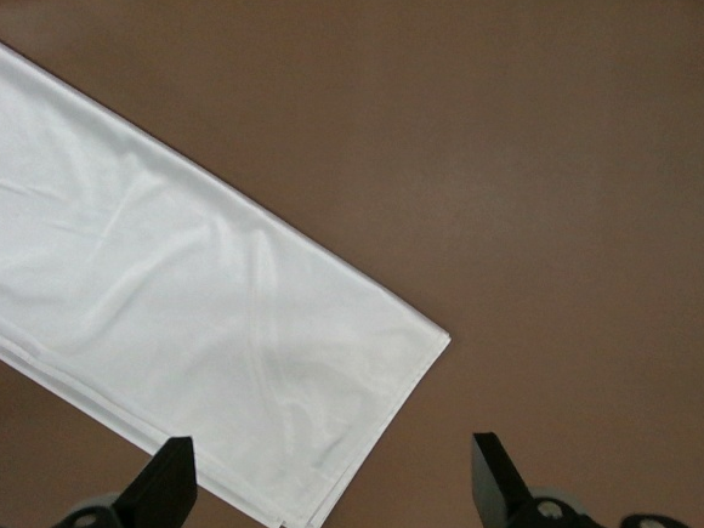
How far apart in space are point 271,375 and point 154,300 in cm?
18.2

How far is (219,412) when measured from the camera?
621mm

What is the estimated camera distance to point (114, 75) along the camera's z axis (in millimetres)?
615

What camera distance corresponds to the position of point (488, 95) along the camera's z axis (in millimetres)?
592

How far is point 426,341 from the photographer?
1.969 feet

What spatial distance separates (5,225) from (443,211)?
1.880 feet

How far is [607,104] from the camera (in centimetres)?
58.4

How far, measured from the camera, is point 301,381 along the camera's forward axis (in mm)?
614

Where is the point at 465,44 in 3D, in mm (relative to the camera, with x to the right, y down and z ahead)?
(144, -278, 591)

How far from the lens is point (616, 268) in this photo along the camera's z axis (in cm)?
59.2

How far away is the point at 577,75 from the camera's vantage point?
585 millimetres

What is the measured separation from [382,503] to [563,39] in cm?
64.5

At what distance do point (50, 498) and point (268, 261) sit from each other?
1.445 ft

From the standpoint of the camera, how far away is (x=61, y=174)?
2.033ft

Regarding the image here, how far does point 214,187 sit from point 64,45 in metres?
0.269

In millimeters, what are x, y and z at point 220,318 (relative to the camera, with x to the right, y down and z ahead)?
(-172, 71, 617)

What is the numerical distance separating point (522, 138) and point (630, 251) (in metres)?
0.201

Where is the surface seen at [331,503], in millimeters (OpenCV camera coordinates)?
(-27, 318, 617)
